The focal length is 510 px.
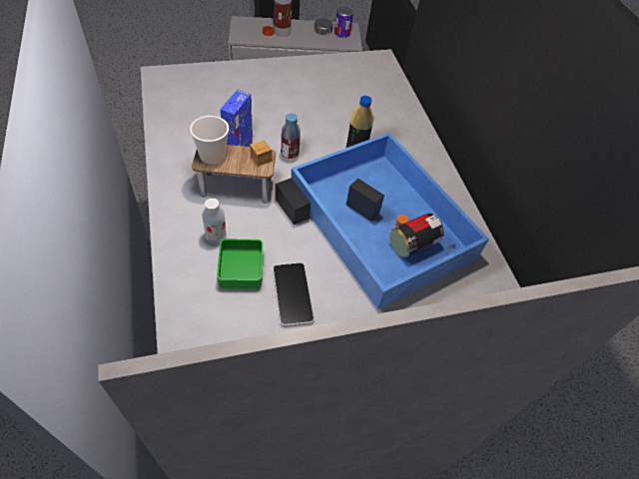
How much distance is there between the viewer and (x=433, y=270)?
3.688 ft

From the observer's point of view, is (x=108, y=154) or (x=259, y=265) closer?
(x=259, y=265)

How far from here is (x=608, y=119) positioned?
0.944 m

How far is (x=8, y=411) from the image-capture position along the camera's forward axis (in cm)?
65.7

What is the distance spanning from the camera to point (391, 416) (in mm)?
1022

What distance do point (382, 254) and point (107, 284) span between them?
69.3 cm

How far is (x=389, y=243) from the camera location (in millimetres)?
1223

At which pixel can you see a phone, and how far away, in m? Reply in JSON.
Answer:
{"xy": [293, 294], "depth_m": 1.111}

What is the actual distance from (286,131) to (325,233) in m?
0.288

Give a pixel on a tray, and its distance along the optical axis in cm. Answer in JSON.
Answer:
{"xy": [240, 263], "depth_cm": 115.3}

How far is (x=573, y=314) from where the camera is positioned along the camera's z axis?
78.7cm

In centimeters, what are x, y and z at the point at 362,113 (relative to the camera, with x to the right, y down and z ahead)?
(10.9, -31.8, 127.4)

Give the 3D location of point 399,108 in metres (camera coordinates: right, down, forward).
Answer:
(0.244, -0.399, 1.538)

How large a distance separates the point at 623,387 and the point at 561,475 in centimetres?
49.4

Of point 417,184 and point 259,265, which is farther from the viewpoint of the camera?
point 417,184

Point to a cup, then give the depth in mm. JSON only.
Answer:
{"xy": [210, 132], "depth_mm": 1200}

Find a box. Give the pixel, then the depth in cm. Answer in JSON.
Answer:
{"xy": [239, 119], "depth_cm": 124.7}

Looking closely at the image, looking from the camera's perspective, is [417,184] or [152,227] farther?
[417,184]

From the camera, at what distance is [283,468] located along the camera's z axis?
1.163 meters

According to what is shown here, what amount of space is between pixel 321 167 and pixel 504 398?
2.288 ft

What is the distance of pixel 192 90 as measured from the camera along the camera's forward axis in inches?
59.36
